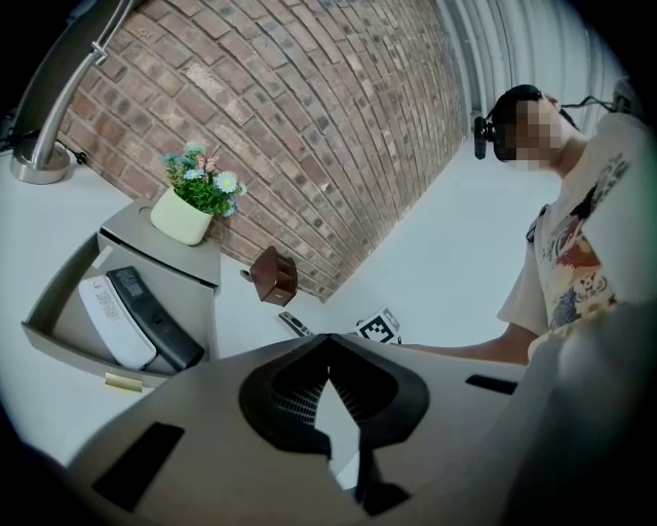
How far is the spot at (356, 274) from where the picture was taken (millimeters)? 919 millimeters
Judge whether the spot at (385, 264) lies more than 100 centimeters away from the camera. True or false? false
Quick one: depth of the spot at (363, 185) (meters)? 0.615 meters
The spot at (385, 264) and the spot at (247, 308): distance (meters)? 0.737 meters
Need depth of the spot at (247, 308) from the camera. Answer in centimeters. 35.5 centimeters
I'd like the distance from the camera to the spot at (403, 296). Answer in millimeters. 737 millimeters
